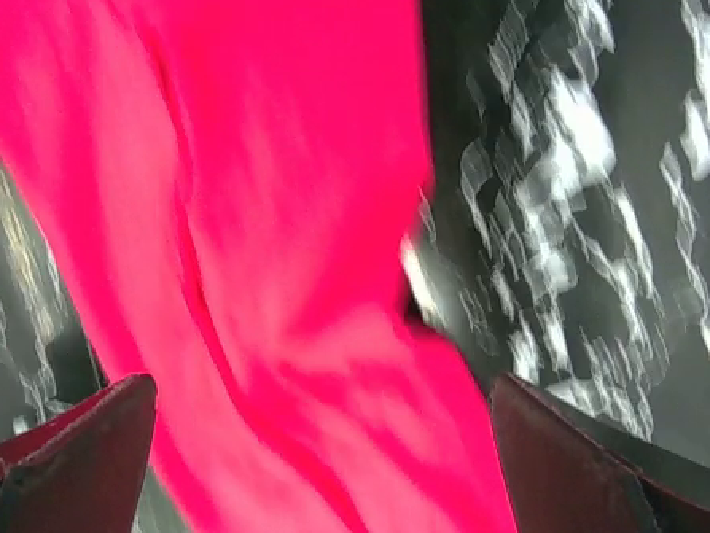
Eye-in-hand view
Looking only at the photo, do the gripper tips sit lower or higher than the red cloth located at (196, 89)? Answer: In the photo, the gripper tips appear lower than the red cloth located at (196, 89).
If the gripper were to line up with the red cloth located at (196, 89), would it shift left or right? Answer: Confirmed: left.
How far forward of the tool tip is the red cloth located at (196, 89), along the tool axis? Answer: Approximately 17.1 centimetres.
